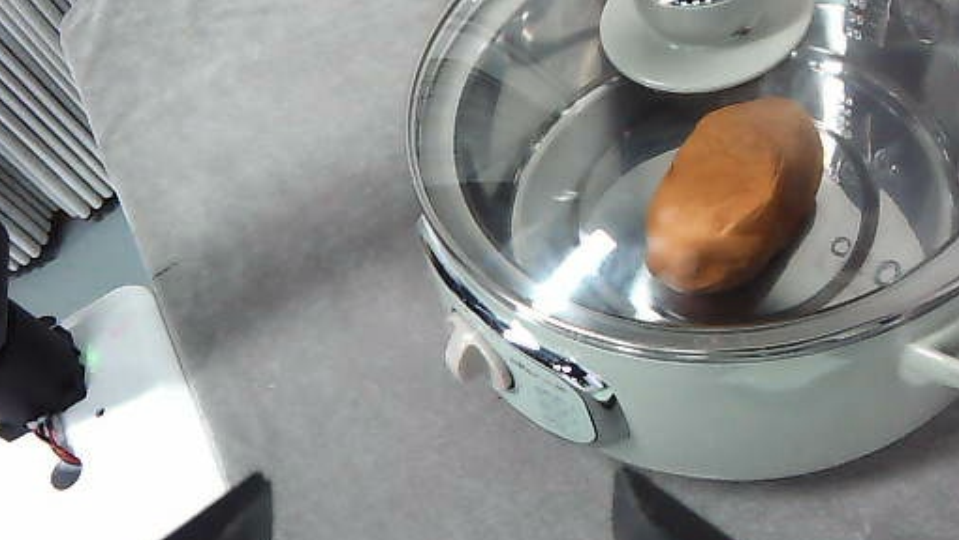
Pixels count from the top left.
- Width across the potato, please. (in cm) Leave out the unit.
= 6.1
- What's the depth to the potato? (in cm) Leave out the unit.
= 33.0
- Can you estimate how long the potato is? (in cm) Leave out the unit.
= 8.9
